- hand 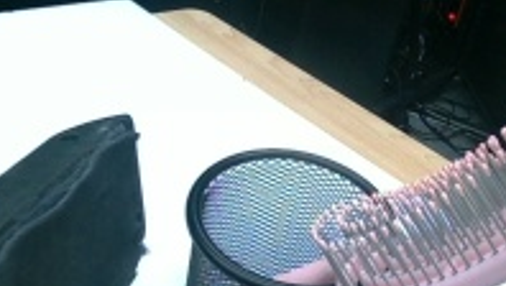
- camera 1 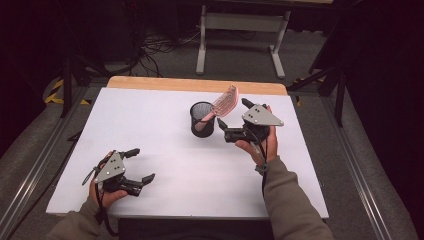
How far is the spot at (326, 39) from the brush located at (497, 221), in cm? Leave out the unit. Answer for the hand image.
148.1
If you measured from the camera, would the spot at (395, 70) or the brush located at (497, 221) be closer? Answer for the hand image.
brush located at (497, 221)
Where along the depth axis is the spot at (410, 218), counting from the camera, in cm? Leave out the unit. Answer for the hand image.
16.7
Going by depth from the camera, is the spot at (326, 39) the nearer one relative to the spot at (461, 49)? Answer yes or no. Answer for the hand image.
yes
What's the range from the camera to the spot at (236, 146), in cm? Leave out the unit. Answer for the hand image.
44.2
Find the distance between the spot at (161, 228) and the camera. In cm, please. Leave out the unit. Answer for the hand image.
36.0
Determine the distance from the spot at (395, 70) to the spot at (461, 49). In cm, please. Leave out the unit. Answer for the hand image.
43.9
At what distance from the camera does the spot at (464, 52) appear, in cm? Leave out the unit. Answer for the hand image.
196.4
